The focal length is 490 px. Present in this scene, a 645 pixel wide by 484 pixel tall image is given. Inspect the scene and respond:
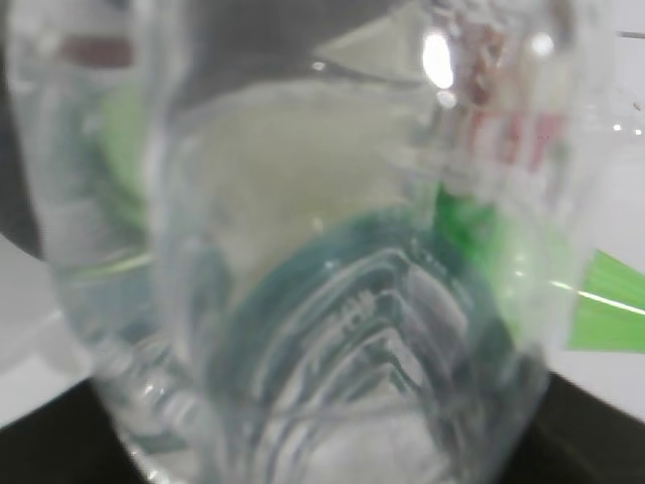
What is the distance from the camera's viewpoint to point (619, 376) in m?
0.292

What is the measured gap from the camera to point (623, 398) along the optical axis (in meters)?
0.292

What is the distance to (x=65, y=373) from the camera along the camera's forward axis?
188 millimetres

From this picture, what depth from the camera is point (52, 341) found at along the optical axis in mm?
181

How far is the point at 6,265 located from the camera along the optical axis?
161 mm

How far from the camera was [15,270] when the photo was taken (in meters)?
0.164
